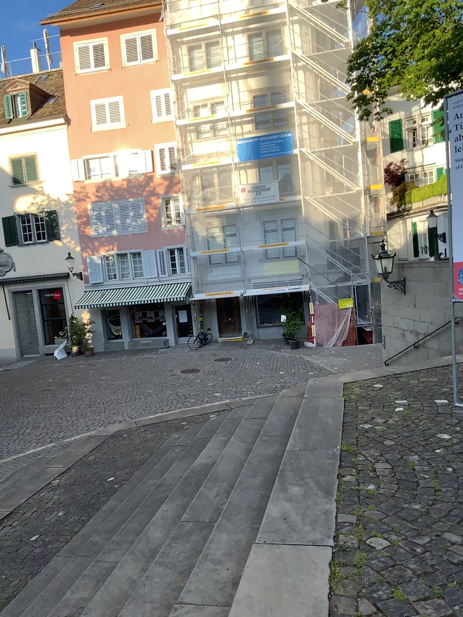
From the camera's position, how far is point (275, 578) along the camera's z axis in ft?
6.89

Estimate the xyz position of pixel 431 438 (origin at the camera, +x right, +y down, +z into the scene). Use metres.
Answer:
(1.42, 0.96, 3.62)

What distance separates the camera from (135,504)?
178 inches

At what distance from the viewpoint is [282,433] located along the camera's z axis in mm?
4309

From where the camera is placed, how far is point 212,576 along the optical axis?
2.41 meters

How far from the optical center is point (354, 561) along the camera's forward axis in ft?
7.27

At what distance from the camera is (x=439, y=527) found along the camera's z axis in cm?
245

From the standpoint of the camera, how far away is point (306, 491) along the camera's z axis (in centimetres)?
292

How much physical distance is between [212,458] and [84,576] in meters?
1.49

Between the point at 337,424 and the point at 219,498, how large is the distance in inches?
47.9

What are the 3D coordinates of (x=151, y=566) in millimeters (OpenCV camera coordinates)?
(-449, 1516, 2947)

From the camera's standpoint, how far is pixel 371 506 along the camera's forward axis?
271 centimetres

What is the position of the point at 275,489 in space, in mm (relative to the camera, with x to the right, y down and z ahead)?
(259, 1092, 2996)

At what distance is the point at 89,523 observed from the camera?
15.5 feet
